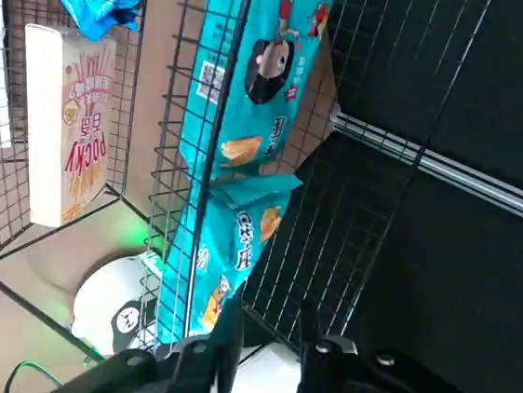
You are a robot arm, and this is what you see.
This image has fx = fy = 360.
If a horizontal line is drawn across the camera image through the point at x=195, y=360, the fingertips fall above it.
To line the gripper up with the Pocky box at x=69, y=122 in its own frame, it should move 16.5 cm left and 9.2 cm up.
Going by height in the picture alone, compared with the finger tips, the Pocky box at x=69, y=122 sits higher.
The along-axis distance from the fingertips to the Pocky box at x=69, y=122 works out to 13.1 cm.
